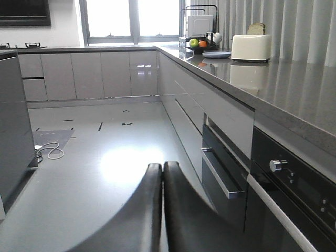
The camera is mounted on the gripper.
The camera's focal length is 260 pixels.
Looking at this photo, what's the depth of the dark grey block at (13, 126)? Measure in feet. Number only. 5.7
How far into the scene is the oven knob at (277, 165), counting from the camera? Measure in feet. Number only. 2.3
camera to the spot at pixel (316, 30) distance pls
Measure in feet. Number only. 4.6
